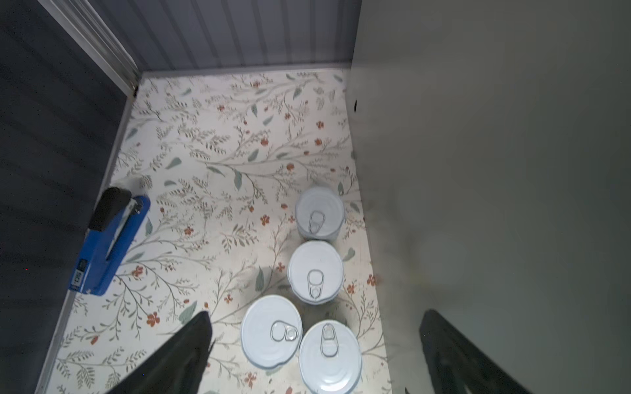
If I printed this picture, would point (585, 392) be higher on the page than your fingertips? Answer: No.
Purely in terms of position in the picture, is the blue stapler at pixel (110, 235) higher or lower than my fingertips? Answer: Higher.
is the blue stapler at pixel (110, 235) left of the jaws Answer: Yes.
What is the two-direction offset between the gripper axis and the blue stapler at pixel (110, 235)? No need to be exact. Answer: Left 31 cm, down 11 cm.
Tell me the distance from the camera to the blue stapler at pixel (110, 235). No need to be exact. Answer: 34 cm.
